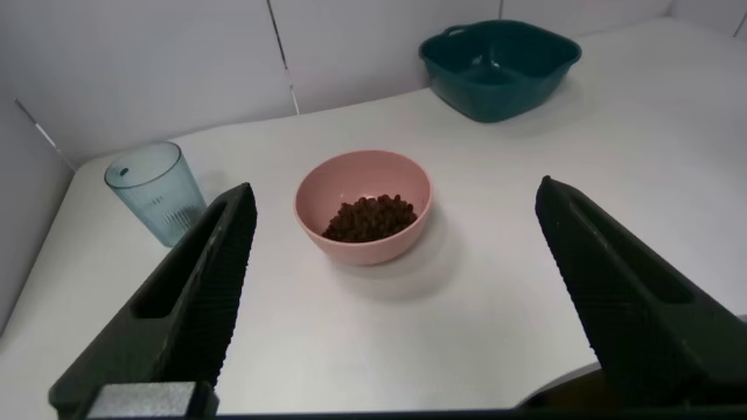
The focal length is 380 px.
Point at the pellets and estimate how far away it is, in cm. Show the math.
Position in the image: (370, 218)
Edges: (329, 223), (415, 214)
Span in pixels = sqrt((415 - 329)^2 + (223 - 214)^2) = 86 px
Real span ≈ 10.0 cm
Depth = focal length * real span / span in pixels = 380 * 10.0 / 86 = 44.2 cm
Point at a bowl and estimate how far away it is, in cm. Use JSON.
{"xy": [333, 186], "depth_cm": 45.3}
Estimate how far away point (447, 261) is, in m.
0.41
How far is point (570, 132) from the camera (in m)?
0.54
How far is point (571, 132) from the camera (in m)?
0.54
